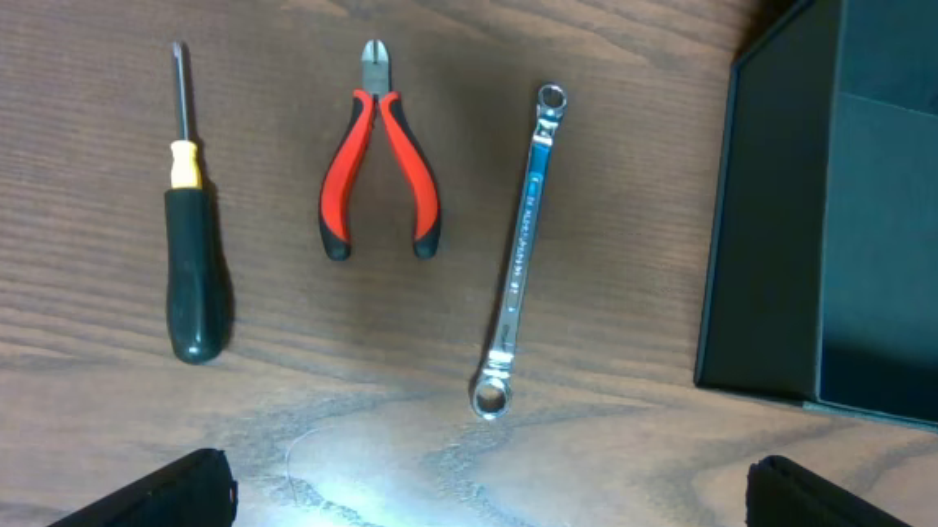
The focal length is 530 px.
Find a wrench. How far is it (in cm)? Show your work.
Pixel: (491, 385)
Opposite edges: (485, 417), (552, 83)
Span in pixels = √((552 − 485)² + (417 − 83)²) = 341 px
Actual span ≈ 16.8 cm
Depth = focal length × actual span / span in pixels = 530 × 16.8 / 341 = 26.1 cm
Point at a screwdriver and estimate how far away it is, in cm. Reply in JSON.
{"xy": [198, 283], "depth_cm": 22.2}
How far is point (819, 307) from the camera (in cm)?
19.4
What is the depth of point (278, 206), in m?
0.249
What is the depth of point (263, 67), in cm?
25.5
